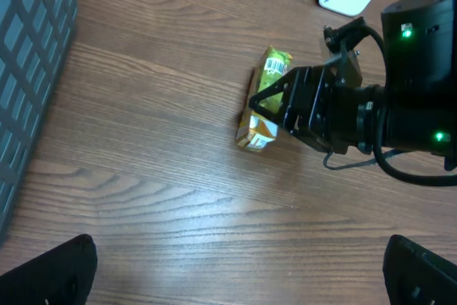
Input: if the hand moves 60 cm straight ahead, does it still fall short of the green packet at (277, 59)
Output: no
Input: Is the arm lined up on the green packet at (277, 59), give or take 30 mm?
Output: no
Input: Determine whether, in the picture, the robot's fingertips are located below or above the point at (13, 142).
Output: below
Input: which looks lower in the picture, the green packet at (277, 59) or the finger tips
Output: the finger tips
